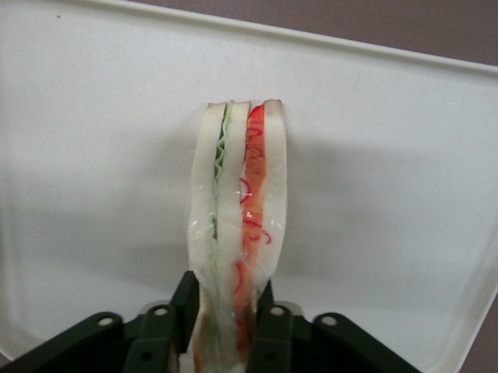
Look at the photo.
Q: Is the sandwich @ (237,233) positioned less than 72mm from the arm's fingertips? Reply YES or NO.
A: YES
